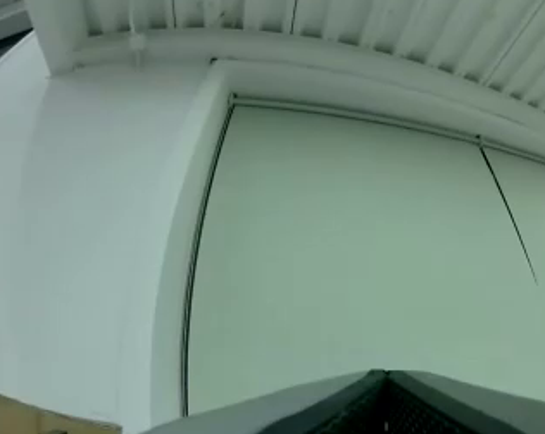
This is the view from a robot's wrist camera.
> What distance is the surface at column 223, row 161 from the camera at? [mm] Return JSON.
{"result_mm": 1332}
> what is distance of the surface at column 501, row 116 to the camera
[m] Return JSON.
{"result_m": 1.382}
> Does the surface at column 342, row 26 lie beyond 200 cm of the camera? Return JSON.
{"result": false}
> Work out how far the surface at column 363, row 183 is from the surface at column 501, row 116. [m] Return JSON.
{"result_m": 1.340}
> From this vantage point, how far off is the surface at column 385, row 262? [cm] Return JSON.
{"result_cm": 101.5}
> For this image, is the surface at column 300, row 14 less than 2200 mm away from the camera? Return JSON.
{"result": true}
